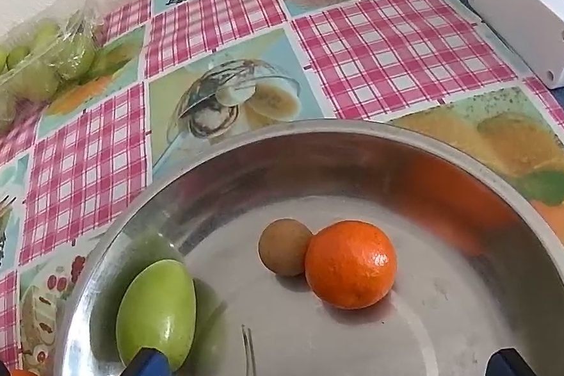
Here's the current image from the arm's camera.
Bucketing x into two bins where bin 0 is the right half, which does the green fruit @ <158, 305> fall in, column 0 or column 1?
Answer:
column 1
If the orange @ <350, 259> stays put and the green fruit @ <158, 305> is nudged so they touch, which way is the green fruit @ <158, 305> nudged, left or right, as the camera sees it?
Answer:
right
